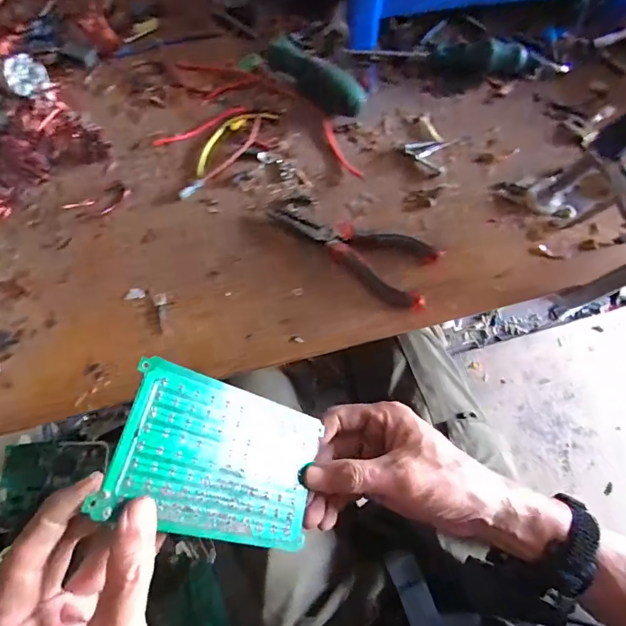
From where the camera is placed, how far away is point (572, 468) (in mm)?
952

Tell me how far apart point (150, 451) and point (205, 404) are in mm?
39

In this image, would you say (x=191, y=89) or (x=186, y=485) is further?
(x=191, y=89)

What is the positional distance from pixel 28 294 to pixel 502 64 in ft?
1.566

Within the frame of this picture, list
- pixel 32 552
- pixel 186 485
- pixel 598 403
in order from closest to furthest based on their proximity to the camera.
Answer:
1. pixel 32 552
2. pixel 186 485
3. pixel 598 403

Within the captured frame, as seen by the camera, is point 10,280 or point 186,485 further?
point 10,280

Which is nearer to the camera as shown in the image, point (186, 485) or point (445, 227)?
point (186, 485)

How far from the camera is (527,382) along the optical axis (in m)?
1.034

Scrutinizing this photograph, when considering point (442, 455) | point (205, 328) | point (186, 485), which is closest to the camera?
point (186, 485)

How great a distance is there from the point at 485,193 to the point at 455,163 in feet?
0.128

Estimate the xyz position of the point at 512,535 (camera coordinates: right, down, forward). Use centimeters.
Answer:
(13.6, 15.2, 28.7)

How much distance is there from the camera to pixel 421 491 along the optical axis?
0.270 meters

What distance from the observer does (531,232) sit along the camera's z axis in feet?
1.214

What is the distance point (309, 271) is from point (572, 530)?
0.266 m

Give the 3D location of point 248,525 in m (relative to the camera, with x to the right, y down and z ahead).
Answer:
(-0.038, 0.124, 0.246)

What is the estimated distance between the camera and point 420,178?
38.5 centimetres

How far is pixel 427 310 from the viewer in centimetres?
34.6

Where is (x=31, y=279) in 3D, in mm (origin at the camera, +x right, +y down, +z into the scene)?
(-249, -30, 371)

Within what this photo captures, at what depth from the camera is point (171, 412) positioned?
230mm

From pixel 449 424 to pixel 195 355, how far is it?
27.8 cm

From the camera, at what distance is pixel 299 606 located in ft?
1.314

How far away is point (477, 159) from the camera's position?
0.391 meters

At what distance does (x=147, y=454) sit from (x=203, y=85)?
357mm
